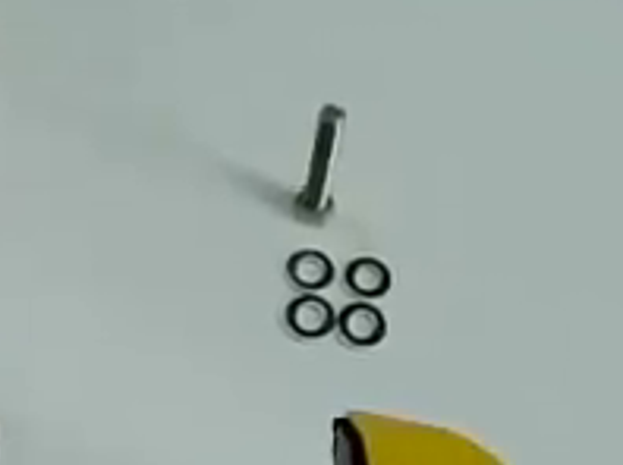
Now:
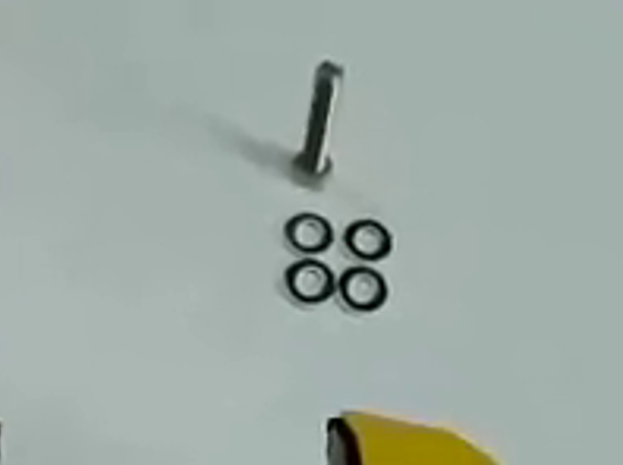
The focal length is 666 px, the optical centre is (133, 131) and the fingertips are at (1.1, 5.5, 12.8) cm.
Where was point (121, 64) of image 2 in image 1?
[127, 100]
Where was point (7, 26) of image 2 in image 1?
[16, 59]
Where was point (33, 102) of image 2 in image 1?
[40, 135]
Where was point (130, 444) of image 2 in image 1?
out of view
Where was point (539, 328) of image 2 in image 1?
[534, 360]
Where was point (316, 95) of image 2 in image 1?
[318, 136]
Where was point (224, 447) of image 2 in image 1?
out of view
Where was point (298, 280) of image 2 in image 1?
[299, 315]
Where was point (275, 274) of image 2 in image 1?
[276, 310]
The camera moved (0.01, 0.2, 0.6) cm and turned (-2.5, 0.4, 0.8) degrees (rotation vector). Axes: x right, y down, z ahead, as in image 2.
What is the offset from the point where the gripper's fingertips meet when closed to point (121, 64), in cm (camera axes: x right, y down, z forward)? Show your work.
Match in image 1: (127, 100)
Lens distortion: small
Without the rotation = (127, 100) rotated by (2.5, -0.4, -0.8) degrees = (122, 71)
Parallax in y = 71 - 64 = 7 px, too small to triangulate
Depth by eye: about 31.6 cm
Right of the camera = (x - centre x) * depth / focal length = (121 - 133) * 31.6 / 666 = -0.6 cm
Down from the camera = (y - centre y) * depth / focal length = (64 - 131) * 31.6 / 666 = -3.2 cm
From the fingertips = (right, down, depth) - fingertips = (-0.6, -3.2, 31.6) - (1.1, 5.5, 12.8) = (-1.7, -8.7, 18.8) cm
Between the fingers? no
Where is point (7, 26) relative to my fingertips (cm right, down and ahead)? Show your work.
Match in image 1: (16, 59)
Lens distortion: small
Without the rotation = (16, 59) rotated by (2.5, -0.4, -0.8) degrees = (9, 31)
Parallax in y = 31 - 26 = 5 px, too small to triangulate
Depth by eye: about 34.1 cm
Right of the camera: about -6.6 cm
Down from the camera: about -5.5 cm
From the fingertips = (right, down, depth) - fingertips = (-6.6, -5.5, 34.1) - (1.1, 5.5, 12.8) = (-7.7, -11.0, 21.3) cm
Between the fingers? no
